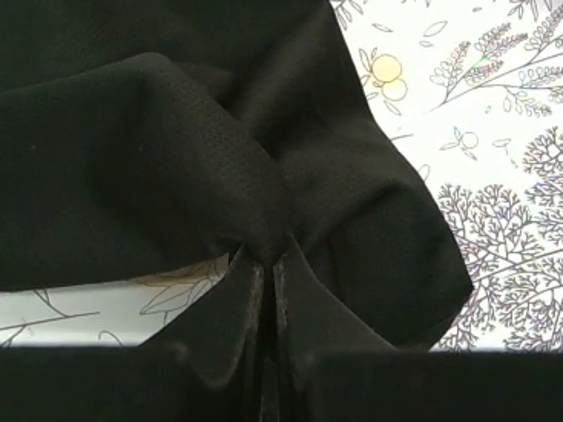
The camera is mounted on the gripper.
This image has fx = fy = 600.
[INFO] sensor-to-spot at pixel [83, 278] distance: 0.190 m
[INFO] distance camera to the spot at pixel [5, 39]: 0.192 m
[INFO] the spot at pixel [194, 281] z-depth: 0.199 m
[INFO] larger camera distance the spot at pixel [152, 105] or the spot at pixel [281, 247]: The spot at pixel [152, 105]
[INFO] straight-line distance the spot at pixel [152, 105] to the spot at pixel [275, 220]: 0.055 m
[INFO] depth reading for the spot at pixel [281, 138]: 0.187 m
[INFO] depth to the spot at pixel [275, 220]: 0.150 m
